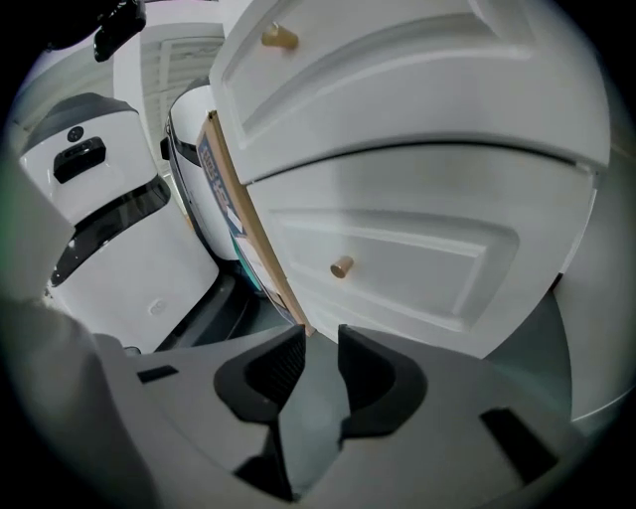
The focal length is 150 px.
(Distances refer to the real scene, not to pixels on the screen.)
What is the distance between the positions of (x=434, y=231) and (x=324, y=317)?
0.31 m

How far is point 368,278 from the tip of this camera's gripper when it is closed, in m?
0.09

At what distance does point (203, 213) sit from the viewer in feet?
1.73

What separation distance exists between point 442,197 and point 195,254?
0.66m

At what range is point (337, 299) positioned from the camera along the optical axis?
0.25 m

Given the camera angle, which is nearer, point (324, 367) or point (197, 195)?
point (324, 367)

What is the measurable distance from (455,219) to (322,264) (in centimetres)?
16.9

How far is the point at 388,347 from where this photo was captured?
71 mm

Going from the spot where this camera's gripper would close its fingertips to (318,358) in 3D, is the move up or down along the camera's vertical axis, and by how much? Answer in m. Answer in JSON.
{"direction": "down", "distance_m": 0.297}

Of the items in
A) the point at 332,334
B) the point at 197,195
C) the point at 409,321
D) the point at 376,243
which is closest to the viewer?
the point at 376,243

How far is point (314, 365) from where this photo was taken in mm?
437

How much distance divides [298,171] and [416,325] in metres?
0.23

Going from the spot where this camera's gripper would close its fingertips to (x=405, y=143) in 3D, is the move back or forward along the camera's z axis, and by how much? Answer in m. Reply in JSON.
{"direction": "back", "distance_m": 0.032}

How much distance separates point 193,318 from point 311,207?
0.57 meters

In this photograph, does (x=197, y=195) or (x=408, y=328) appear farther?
(x=197, y=195)

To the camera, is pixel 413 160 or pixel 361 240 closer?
pixel 413 160

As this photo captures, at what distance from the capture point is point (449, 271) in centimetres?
10.1

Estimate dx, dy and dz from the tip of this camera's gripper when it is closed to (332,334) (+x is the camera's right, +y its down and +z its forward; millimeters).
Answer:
(40, 176, 298)

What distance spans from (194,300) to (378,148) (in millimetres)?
625

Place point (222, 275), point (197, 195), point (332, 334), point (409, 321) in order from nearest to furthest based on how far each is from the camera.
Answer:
point (409, 321) → point (332, 334) → point (197, 195) → point (222, 275)

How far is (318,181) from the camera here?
0.14m

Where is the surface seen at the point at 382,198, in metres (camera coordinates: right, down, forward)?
(0.047, -0.044, 0.109)

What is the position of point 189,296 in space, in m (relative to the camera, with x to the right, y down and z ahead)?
(-0.445, 0.141, 0.404)

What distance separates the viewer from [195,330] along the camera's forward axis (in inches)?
15.32

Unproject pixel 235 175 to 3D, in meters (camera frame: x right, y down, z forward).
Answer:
(-0.154, -0.142, 0.230)

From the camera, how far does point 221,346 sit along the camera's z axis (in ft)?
0.22

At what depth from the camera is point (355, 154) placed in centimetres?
10.0
